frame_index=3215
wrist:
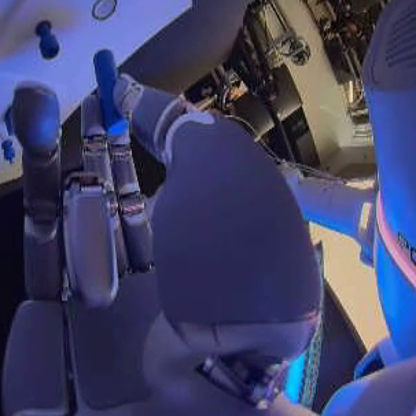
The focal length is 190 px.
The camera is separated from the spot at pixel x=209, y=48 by 0.377 metres.
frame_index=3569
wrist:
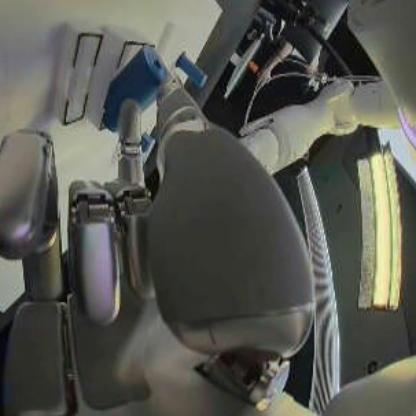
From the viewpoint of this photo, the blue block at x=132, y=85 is 0.111 metres away.
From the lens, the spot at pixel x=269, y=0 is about 0.466 metres away.
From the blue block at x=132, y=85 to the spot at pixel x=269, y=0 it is 0.671 metres.
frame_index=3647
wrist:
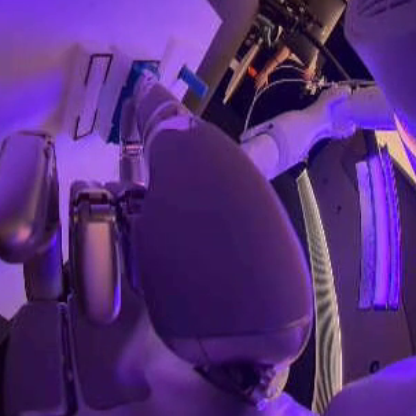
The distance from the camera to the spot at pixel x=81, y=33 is 0.068 metres.
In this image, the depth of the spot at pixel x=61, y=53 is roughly 0.064 metres.
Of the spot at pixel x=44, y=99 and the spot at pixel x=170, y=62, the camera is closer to the spot at pixel x=44, y=99.
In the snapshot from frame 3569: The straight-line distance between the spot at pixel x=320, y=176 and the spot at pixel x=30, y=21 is 3.130 metres.
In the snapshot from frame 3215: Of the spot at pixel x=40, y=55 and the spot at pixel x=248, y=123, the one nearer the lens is the spot at pixel x=40, y=55.
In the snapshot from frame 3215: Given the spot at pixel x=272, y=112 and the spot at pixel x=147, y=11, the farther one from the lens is the spot at pixel x=272, y=112.
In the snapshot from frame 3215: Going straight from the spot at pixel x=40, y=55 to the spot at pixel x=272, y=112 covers 0.658 metres.
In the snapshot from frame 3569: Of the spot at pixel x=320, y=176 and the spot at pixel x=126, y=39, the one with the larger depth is the spot at pixel x=320, y=176.
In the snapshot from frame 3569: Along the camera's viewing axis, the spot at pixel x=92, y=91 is 0.102 metres out.
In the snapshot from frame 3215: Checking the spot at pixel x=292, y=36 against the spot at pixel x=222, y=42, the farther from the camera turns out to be the spot at pixel x=292, y=36.
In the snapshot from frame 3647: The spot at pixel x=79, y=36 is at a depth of 0.068 metres.
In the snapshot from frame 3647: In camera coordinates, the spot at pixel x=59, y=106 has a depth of 0.086 metres.
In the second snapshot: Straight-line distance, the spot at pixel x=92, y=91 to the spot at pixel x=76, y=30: 0.042 metres.
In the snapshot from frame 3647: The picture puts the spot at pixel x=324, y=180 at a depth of 2.488 metres.
